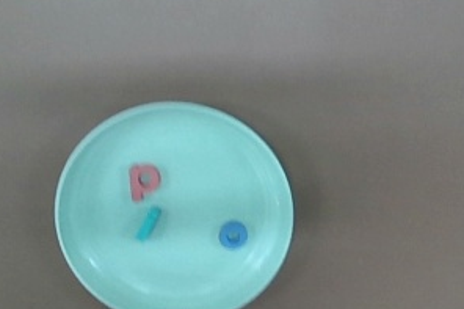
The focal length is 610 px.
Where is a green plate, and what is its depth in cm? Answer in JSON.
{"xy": [184, 251], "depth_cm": 54.0}
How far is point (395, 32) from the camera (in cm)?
49.8
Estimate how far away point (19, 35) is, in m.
0.48
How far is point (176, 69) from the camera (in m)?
0.50
